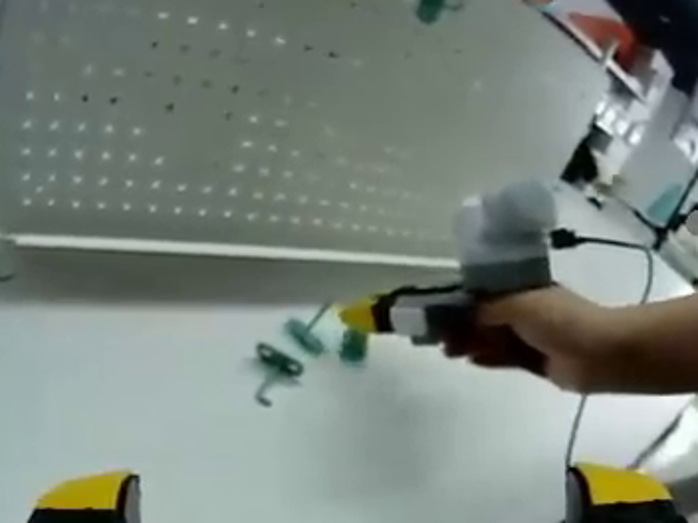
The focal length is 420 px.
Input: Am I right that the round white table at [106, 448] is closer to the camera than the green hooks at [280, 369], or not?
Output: Yes
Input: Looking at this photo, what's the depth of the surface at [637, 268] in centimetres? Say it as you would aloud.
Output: One hundred eighteen centimetres
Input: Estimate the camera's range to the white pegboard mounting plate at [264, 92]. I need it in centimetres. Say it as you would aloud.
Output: Thirty-five centimetres
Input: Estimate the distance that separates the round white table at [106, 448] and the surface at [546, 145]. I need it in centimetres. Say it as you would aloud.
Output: Sixty-two centimetres
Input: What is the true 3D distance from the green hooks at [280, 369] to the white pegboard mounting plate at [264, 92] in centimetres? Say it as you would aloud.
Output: Twenty-four centimetres
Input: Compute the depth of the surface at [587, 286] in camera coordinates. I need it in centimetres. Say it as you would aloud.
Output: Eighty centimetres
